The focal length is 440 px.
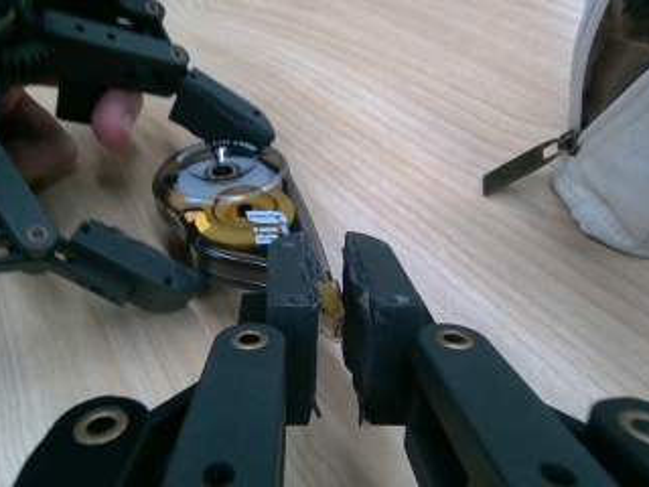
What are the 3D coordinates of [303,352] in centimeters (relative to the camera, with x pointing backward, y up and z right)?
(-7.2, -1.8, -0.4)

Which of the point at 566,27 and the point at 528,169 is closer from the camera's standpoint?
the point at 528,169

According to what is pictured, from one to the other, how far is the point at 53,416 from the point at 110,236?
0.058 meters

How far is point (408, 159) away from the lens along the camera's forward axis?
6.90 inches

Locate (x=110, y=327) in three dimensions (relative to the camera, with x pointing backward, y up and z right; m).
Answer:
(-0.143, -0.028, -0.072)

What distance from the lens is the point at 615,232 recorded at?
0.438 ft

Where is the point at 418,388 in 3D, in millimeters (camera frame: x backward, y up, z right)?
(-68, -22, 14)

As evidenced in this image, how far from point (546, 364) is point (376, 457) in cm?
5.1

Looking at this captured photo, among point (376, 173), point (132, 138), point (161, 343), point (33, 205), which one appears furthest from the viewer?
point (132, 138)

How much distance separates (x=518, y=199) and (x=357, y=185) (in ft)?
0.183

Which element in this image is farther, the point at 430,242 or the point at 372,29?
the point at 372,29

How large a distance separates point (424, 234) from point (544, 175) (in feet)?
0.161

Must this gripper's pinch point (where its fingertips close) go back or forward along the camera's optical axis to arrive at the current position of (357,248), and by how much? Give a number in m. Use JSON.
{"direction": "back", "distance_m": 0.022}

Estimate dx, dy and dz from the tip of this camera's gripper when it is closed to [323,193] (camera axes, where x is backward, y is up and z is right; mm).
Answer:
(-56, 25, 0)

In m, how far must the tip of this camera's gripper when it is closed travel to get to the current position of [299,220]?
0.025

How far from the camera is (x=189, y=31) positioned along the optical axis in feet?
0.887

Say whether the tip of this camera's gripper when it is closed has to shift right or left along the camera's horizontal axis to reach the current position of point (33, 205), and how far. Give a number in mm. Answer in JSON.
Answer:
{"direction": "left", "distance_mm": 78}

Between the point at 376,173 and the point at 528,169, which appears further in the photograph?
the point at 376,173

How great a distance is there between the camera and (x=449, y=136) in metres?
0.180

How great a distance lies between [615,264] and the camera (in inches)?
5.38

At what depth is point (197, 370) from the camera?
13.1 centimetres

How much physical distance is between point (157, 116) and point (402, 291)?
7.42 inches

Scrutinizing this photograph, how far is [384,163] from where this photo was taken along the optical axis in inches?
6.90

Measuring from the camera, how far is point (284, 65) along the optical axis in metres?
0.229

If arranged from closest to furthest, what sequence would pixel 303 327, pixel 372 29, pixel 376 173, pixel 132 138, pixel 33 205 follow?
1. pixel 303 327
2. pixel 33 205
3. pixel 376 173
4. pixel 132 138
5. pixel 372 29

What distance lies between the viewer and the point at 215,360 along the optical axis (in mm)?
60
